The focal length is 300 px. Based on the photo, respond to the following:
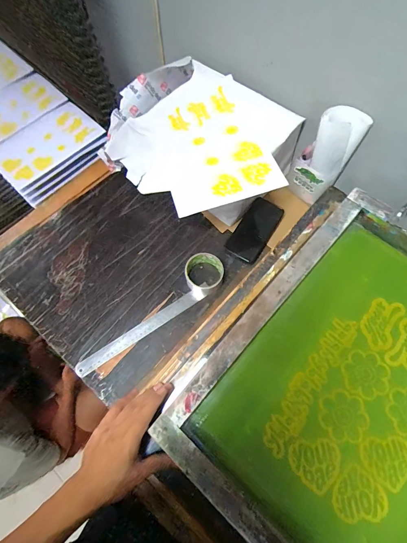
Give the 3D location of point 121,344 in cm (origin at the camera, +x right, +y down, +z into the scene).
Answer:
(-17.4, 15.3, 62.2)

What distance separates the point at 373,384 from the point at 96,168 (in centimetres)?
79.2

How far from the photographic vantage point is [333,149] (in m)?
0.585

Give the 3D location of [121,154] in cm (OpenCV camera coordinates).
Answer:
(-17.5, -24.8, 62.7)

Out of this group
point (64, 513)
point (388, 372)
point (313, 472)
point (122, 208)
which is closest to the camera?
point (64, 513)

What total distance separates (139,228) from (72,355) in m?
0.329

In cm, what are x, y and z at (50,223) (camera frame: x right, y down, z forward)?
(-38.3, -12.1, 74.0)

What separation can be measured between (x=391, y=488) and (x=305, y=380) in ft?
0.544

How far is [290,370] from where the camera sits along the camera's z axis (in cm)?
46.7

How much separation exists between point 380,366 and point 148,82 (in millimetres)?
764

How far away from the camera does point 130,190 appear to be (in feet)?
2.480

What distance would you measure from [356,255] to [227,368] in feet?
0.987

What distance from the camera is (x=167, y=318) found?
0.643 m

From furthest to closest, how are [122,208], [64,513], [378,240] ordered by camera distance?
[122,208], [378,240], [64,513]

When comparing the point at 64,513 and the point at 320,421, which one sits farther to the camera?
the point at 320,421

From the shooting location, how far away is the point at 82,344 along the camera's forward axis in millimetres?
623

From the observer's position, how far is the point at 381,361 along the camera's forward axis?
45.1 centimetres

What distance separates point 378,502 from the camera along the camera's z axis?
0.390 m

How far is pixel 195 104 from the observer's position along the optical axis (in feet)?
2.243

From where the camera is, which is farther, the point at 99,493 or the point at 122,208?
the point at 122,208

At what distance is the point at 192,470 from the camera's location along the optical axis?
38.0 cm

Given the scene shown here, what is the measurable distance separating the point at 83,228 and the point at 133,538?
2.022ft
